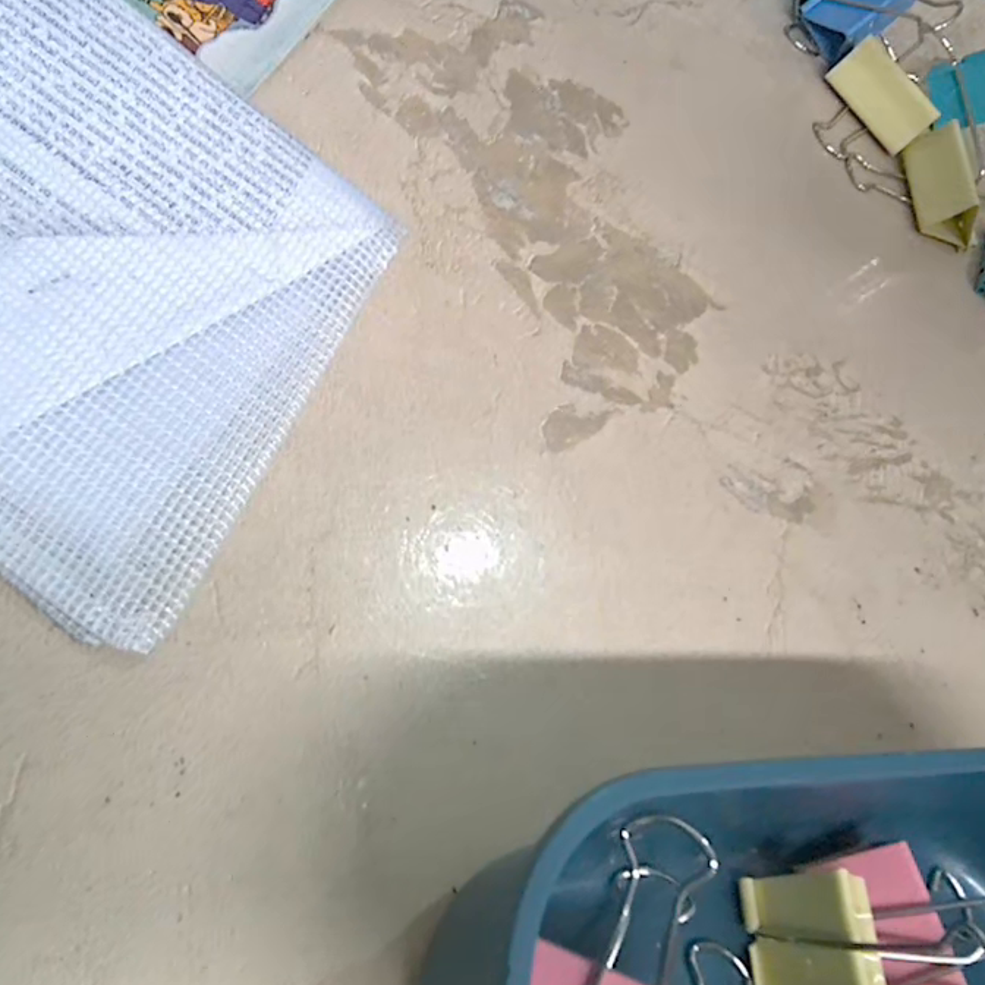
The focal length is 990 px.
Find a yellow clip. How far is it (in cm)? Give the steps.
Position in the image: (874, 85)
Edge pixels: (847, 53), (919, 135)
Size in the image = sqrt((919 - 847)^2 + (135 - 53)^2) = 109 px
True size: about 5.2 cm
Distance = focal length * true size / size in the image = 990 * 5.2 / 109 = 47.2 cm
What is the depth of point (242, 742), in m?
0.245
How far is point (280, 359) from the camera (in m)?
0.286
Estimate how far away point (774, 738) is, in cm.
31.5
